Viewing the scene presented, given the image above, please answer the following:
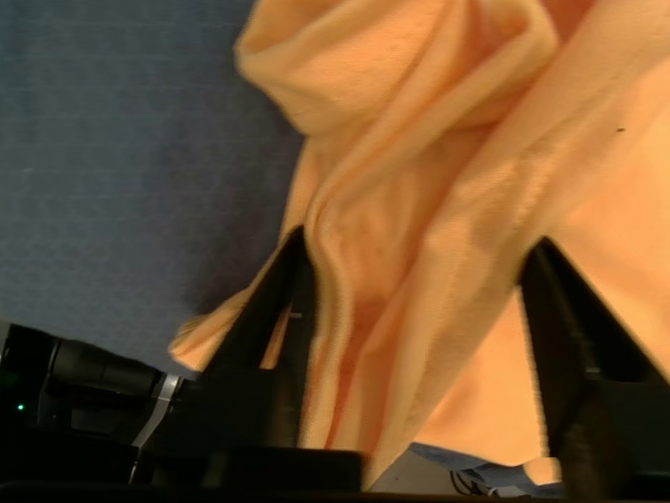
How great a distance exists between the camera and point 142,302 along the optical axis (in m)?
0.143

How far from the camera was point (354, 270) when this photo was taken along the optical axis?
12.3 centimetres

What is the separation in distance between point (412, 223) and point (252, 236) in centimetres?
4.8

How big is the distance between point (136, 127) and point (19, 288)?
0.205 ft

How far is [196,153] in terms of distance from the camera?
0.124 m

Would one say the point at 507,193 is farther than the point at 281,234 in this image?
No

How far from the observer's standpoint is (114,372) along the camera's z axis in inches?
24.75

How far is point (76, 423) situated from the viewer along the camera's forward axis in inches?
25.52

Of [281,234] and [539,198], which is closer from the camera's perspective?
[539,198]

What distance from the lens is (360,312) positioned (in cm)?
12.6

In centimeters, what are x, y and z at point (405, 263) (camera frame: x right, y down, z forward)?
(2.0, 0.3, 12.3)

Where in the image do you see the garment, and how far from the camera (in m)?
[629,174], 0.121 m

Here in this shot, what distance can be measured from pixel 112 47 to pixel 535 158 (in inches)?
4.10

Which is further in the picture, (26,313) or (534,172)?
(26,313)

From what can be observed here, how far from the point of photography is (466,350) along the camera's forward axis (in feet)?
0.381

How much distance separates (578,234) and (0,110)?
6.09 inches

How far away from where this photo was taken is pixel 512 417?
6.04 inches

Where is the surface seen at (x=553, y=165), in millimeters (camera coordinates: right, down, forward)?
(51, -20, 100)
